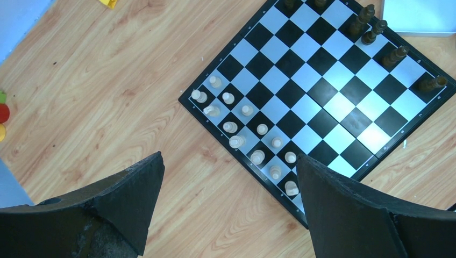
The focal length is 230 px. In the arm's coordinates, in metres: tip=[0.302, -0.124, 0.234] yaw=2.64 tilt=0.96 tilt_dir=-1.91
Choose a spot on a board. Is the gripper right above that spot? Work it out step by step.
Board: pixel (344, 106)
Going straight down, the gripper lands at: (259, 150)
Offset right in the image ≈ 0.119 m
Offset up in the image ≈ 0.064 m
Image right, in the arm's axes = (cos(yaw), sin(yaw)) = (cos(2.64), sin(2.64)) = (-0.877, 0.481)
Image up, in the arm's axes = (-sin(yaw), cos(yaw)) = (-0.481, -0.877)
Move = offset right × image right + offset up × image up = 0.119 × (-0.877, 0.481) + 0.064 × (-0.481, -0.877) = (-0.135, 0.001) m
New position = tip + move = (0.302, -0.124) + (-0.135, 0.001) = (0.167, -0.123) m
Length of the move = √((-0.135)² + 0.001²) = 0.135 m
Lined up (within 0.02 m)? 0.135 ≥ 0.02, so no
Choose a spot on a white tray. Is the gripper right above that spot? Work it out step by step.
White tray: pixel (415, 17)
Going straight down, the gripper lands at: (259, 150)
Offset right in the image ≈ 0.218 m
Offset up in the image ≈ 0.191 m
Image right, in the arm's axes = (cos(yaw), sin(yaw)) = (cos(2.64), sin(2.64)) = (-0.877, 0.481)
Image up, in the arm's axes = (-sin(yaw), cos(yaw)) = (-0.481, -0.877)
Move = offset right × image right + offset up × image up = 0.218 × (-0.877, 0.481) + 0.191 × (-0.481, -0.877) = (-0.283, -0.063) m
New position = tip + move = (0.302, -0.124) + (-0.283, -0.063) = (0.019, -0.187) m
Length of the move = √((-0.283)² + (-0.063)²) = 0.290 m
Lined up (within 0.02 m)? 0.290 ≥ 0.02, so no
